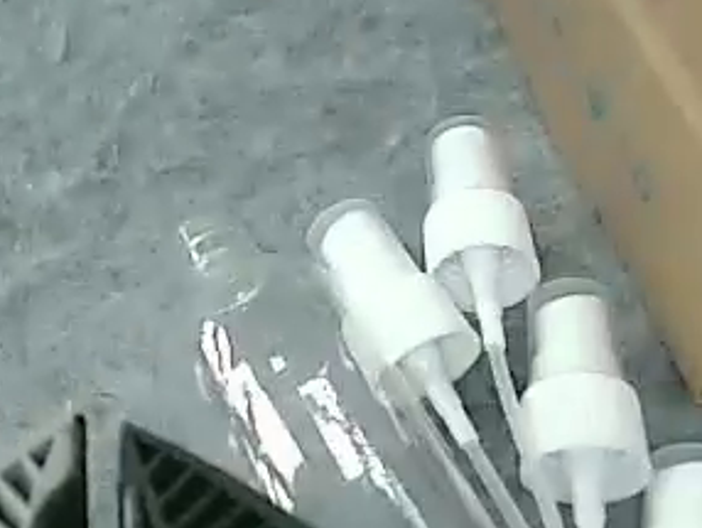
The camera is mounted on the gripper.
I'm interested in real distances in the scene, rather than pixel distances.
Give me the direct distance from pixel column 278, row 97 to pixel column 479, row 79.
2 in
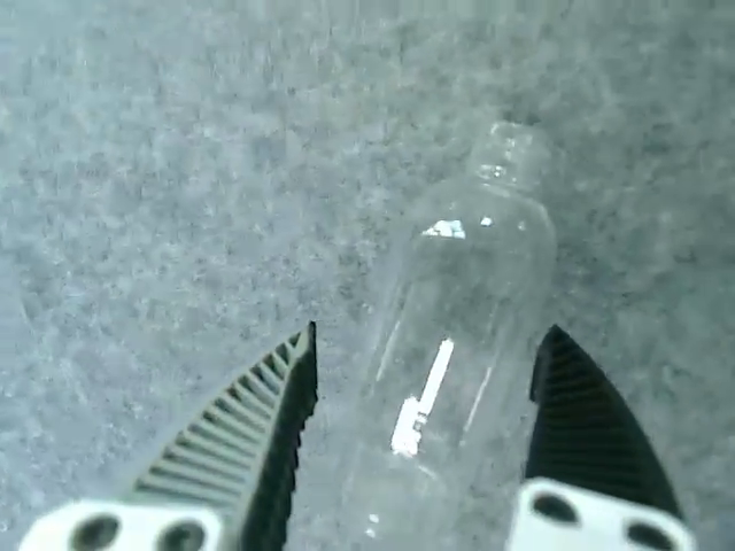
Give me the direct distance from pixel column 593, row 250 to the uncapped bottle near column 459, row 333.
2 in
